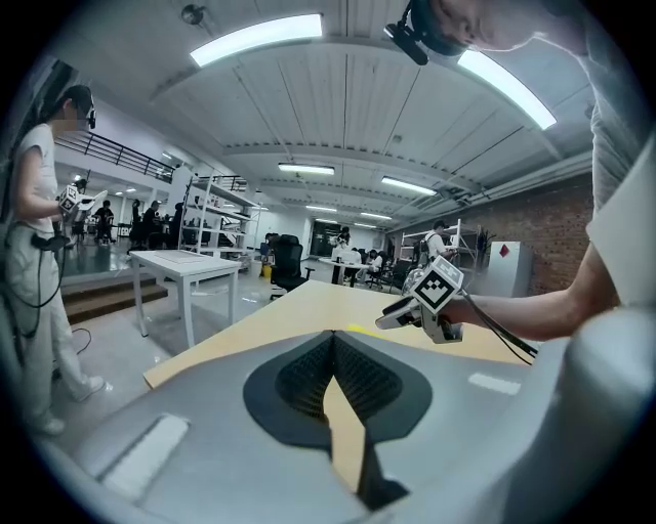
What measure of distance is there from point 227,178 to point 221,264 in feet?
23.705

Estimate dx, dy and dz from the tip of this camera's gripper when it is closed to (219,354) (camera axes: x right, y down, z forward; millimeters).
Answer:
(-237, 149, 140)

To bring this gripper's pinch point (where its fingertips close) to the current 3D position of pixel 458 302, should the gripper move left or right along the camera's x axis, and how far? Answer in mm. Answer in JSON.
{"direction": "right", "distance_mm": 226}

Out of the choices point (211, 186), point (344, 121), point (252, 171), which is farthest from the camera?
point (252, 171)

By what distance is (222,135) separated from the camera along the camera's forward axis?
2.119 metres

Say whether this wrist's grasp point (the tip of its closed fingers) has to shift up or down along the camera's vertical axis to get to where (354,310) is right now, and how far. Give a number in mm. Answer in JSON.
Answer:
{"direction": "down", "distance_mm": 182}

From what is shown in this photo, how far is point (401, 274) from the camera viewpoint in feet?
11.408

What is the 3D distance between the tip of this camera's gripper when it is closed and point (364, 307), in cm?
64.5

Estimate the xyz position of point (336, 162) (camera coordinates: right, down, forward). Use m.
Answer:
(0.144, -2.049, 2.982)

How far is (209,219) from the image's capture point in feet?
9.879

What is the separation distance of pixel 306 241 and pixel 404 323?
516.7cm

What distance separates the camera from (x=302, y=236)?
17.105 ft

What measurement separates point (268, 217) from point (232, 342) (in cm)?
566.4

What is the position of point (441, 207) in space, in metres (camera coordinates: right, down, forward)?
(3.055, -1.395, 3.590)

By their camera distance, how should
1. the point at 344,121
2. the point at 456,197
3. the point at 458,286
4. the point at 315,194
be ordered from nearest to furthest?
the point at 458,286 < the point at 344,121 < the point at 456,197 < the point at 315,194

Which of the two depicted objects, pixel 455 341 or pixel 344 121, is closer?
pixel 455 341

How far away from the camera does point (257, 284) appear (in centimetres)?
310.1

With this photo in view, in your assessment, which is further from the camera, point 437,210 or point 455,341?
point 437,210

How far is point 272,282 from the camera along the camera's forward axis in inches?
82.44

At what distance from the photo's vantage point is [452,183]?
2402 mm

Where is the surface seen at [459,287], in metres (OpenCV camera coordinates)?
(0.213, 0.048, 0.207)

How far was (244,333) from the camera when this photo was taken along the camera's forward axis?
1.148ft

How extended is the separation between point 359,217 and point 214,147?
4.448m

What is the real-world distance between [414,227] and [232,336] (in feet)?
17.540

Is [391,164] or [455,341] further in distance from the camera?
[391,164]

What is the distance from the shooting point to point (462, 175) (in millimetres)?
2290

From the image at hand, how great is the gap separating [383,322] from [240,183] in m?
7.731
